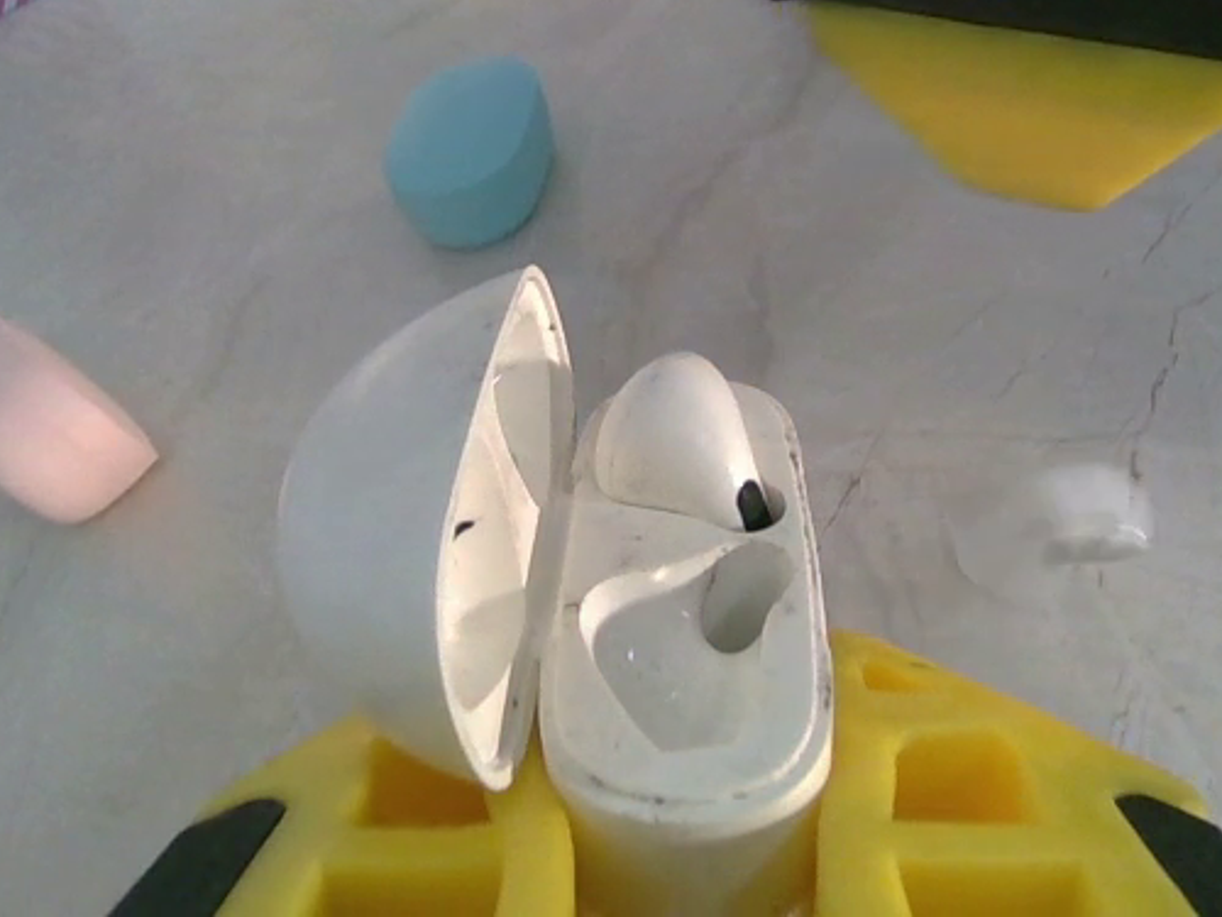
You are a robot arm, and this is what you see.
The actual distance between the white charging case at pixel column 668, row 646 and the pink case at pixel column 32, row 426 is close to 18.9 centimeters.
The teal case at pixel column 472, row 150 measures 4.6 centimeters across.
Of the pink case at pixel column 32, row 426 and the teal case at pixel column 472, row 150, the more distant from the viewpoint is the teal case.
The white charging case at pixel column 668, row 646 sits 6.7 centimeters from the camera.
